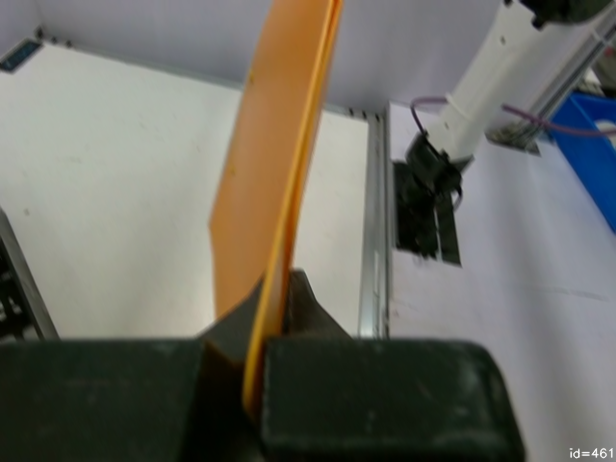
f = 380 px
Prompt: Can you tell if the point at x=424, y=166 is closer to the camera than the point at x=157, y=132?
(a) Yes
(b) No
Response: a

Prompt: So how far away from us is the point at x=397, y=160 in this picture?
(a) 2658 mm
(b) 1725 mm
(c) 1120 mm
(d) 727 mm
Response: d

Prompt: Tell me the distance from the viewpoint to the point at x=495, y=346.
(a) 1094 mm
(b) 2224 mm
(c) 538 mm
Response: c

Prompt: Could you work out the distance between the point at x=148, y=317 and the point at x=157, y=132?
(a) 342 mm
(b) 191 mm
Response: a

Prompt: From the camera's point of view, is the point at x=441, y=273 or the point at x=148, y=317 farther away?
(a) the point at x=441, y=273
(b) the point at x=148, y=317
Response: a

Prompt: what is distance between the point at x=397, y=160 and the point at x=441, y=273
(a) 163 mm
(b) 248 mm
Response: b

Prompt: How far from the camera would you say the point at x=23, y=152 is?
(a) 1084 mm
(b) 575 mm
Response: b

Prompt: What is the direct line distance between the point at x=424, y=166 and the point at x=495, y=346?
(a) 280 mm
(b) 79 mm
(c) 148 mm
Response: a

